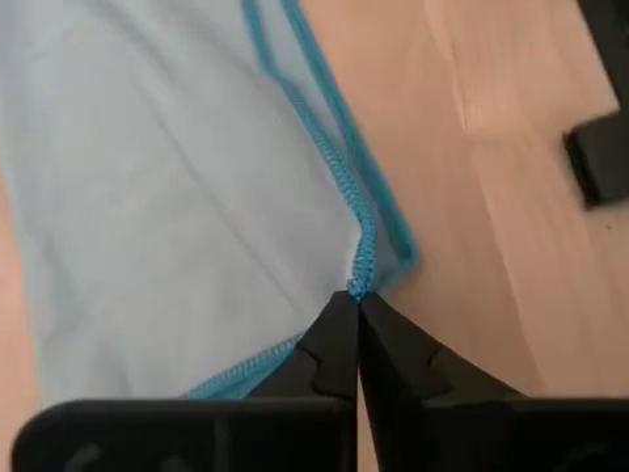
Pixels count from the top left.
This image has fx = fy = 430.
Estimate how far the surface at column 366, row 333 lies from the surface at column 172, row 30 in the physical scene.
181mm
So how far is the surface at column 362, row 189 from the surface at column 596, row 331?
84mm
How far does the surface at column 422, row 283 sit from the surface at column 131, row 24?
189mm
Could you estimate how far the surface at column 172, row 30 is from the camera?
200mm
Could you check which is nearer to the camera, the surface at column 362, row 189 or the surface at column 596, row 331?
the surface at column 596, row 331
